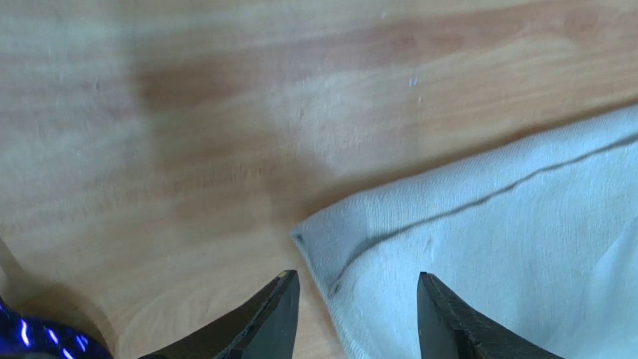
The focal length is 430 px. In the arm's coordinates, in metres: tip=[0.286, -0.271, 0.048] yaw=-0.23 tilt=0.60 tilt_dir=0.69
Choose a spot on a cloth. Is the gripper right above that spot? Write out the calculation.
Cloth: pixel (547, 224)
Going straight down, the gripper lands at: (326, 242)
Gap right in the image ≈ 0.122 m
Gap up in the image ≈ -0.009 m (measured parallel to the ground, though from here the point appears above the landing spot)
Image right, in the arm's axes = (cos(yaw), sin(yaw)) = (cos(-0.23), sin(-0.23)) = (0.974, -0.228)
Image up, in the arm's axes = (-sin(yaw), cos(yaw)) = (0.228, 0.974)
Move = gap right × image right + gap up × image up = 0.122 × (0.974, -0.228) + (-0.009) × (0.228, 0.974) = (0.117, -0.037) m
Target = tip + move = (0.286, -0.271) + (0.117, -0.037) = (0.403, -0.308) m
Length of the move = √(0.117² + (-0.037)²) = 0.123 m
Lined up (within 0.02 m)? 0.123 ≥ 0.02, so no
